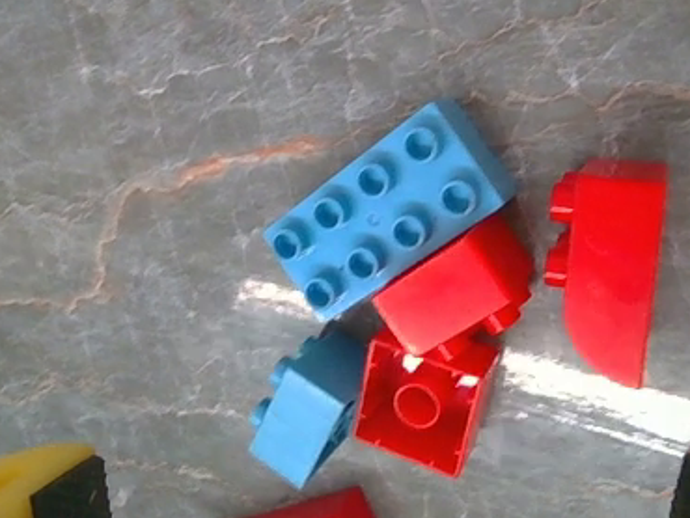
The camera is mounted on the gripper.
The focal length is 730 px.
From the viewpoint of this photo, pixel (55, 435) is 29.5 cm away.
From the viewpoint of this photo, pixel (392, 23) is 19.6 cm away.
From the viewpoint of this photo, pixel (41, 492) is 8.1 cm away.
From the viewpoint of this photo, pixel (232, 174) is 23.0 cm away.
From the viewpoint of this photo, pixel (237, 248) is 23.7 cm away.
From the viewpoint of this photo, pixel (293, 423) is 20.5 cm away.
